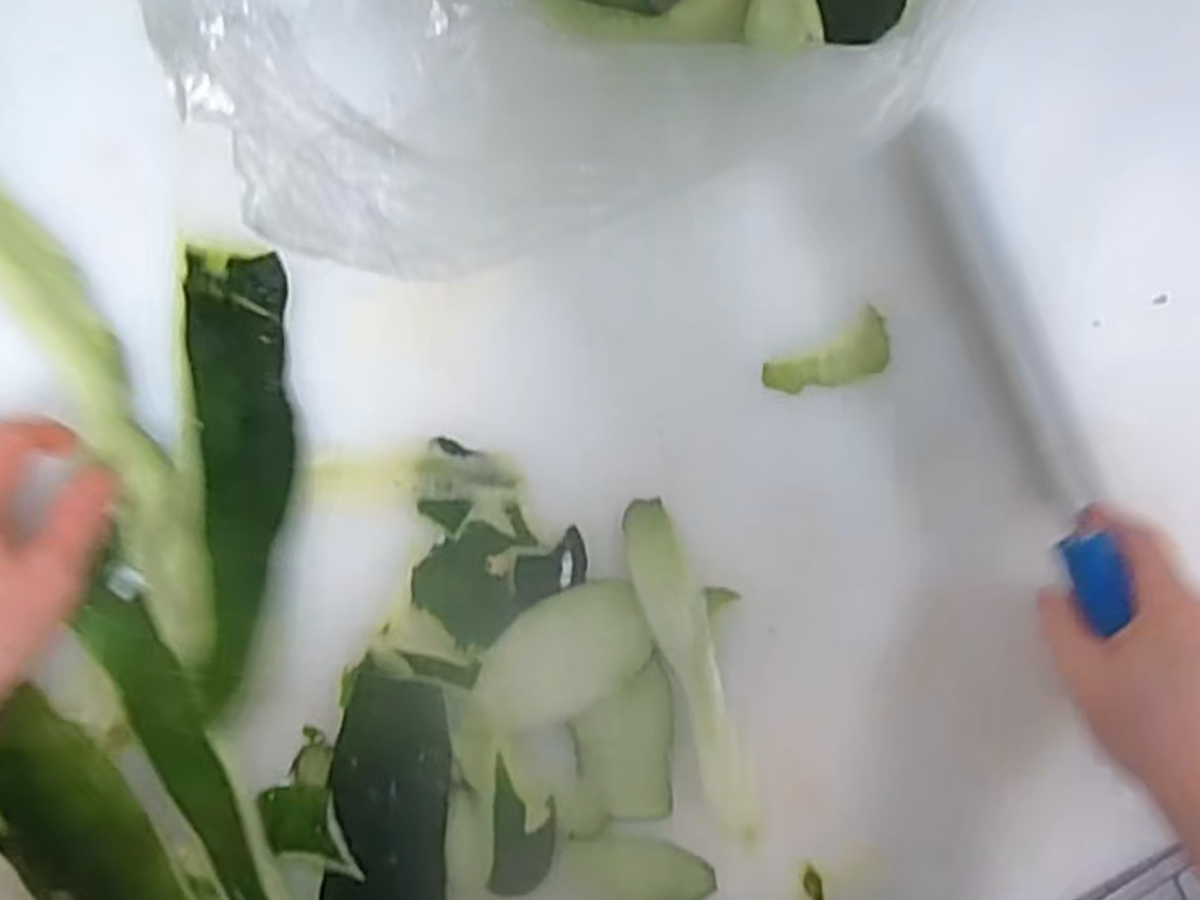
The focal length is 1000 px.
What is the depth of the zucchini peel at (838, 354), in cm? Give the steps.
Edges: (764, 386), (885, 318)
Actual size ~ 6.8 cm
Size in pixels = sqrt((885 - 764)**2 + (386 - 318)**2) = 139 px
Distance from the camera = focal length * actual size / size in pixels = 1000 * 6.8 / 139 = 48.9 cm
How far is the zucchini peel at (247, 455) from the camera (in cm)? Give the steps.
Edges: (208, 252), (226, 709)
Actual size ~ 19.8 cm
Size in pixels = sqrt((226 - 208)**2 + (709 - 252)**2) = 457 px
Distance from the camera = focal length * actual size / size in pixels = 1000 * 19.8 / 457 = 43.3 cm
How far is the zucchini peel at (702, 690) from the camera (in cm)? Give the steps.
Edges: (639, 500), (754, 836)
Actual size ~ 16.4 cm
Size in pixels = sqrt((754 - 639)**2 + (836 - 500)**2) = 355 px
Distance from the camera = focal length * actual size / size in pixels = 1000 * 16.4 / 355 = 46.2 cm
